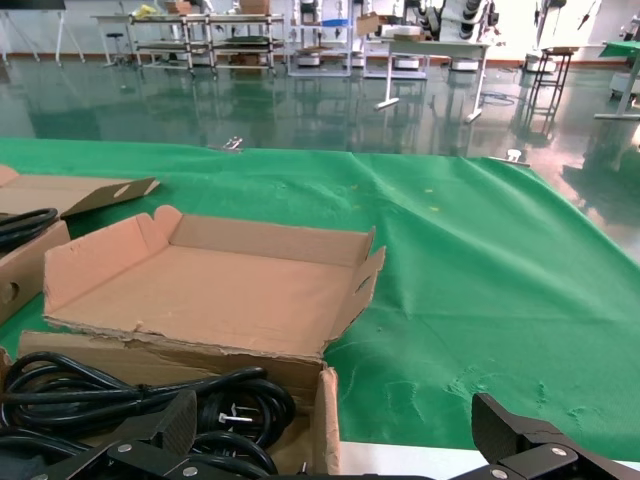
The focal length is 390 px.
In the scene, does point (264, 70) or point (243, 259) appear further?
point (264, 70)

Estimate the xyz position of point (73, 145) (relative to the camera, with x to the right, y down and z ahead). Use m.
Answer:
(-0.482, -0.187, 0.752)

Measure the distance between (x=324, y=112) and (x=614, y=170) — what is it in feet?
6.823

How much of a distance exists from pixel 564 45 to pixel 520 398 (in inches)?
185.62

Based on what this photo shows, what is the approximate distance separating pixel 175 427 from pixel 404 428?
18.5cm

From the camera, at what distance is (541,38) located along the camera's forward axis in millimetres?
4137

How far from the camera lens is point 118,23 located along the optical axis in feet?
15.752

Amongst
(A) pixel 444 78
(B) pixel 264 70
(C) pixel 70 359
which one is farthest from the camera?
(B) pixel 264 70

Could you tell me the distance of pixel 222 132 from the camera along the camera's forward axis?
2895 millimetres

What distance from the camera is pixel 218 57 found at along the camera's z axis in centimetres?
475.3

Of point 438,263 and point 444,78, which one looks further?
point 444,78

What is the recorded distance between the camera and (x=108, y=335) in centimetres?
29.2

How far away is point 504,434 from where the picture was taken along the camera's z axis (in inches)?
4.63

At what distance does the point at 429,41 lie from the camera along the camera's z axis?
2881 millimetres

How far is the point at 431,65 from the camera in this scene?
464.3 centimetres

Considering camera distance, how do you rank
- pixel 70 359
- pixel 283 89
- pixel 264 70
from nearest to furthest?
pixel 70 359 < pixel 283 89 < pixel 264 70

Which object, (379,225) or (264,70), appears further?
(264,70)

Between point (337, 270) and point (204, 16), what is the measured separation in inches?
195.11

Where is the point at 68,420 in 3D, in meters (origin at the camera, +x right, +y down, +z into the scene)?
(-0.156, 0.110, 0.238)

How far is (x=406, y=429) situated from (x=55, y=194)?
0.563 m

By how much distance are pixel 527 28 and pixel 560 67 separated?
2.321ft

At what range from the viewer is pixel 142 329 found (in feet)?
0.954

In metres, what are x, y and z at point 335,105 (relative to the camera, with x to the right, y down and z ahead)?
(0.117, -1.195, 3.424)
